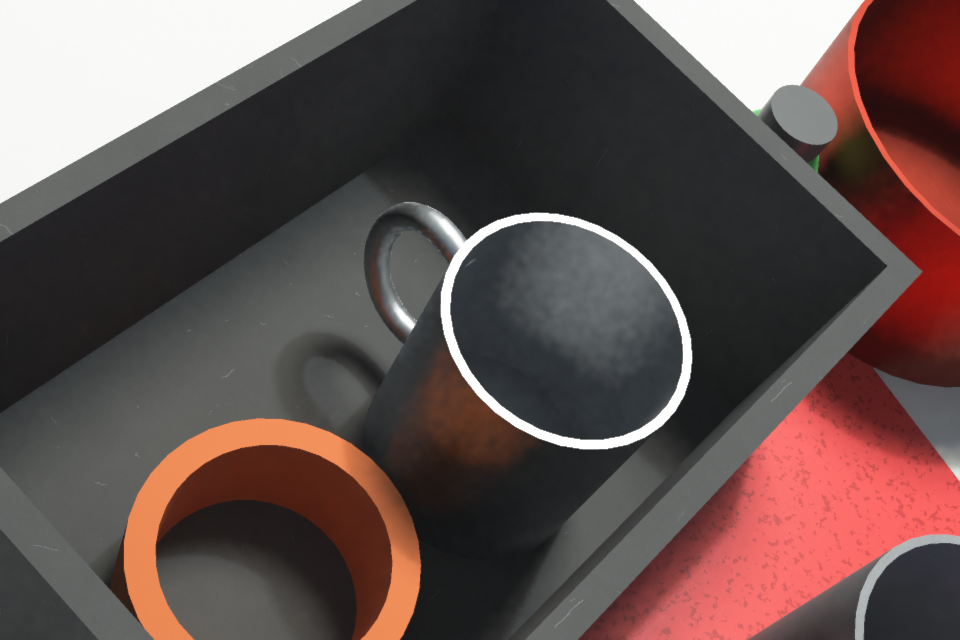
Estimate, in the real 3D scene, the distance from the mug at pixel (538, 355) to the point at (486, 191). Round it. roughly 0.09 metres
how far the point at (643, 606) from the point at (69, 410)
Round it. roughly 0.23 metres
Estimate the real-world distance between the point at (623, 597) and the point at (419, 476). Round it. roughly 0.10 metres
